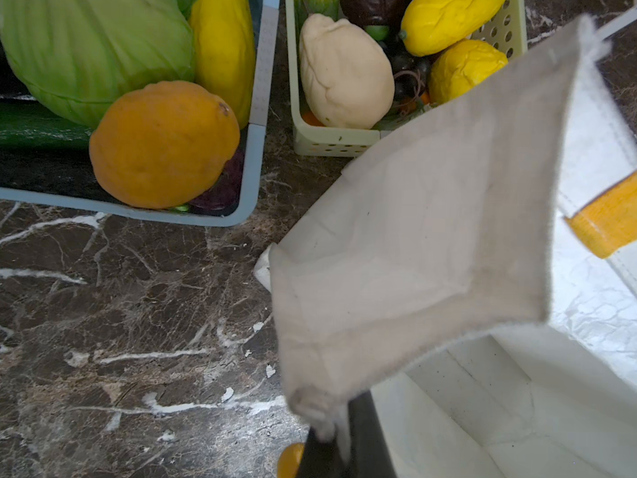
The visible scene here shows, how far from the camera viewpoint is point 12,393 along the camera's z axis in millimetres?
250

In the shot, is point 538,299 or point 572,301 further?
point 572,301

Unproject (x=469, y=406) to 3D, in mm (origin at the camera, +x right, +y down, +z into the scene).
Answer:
(150, 155, 290)

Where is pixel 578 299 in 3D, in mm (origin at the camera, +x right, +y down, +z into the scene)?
(129, 28, 139)

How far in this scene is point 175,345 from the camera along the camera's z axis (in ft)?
0.885

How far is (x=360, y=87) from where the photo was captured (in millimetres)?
211

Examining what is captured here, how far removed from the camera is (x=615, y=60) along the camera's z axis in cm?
37.4

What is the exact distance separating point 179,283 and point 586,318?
0.943 feet

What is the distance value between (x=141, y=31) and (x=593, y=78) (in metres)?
0.214

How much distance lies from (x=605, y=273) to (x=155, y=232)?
1.011 feet

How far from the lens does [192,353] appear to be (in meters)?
0.271

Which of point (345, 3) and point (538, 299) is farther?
point (345, 3)

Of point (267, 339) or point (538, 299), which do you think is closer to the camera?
point (538, 299)

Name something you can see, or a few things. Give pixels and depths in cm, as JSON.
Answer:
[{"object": "cabbage", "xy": [94, 40], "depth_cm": 16.5}, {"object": "orange", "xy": [163, 145], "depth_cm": 16.4}]

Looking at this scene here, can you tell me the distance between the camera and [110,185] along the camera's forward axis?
180mm

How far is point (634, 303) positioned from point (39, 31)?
0.321m

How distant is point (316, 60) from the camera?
215mm

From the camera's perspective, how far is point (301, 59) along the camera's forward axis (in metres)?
0.227
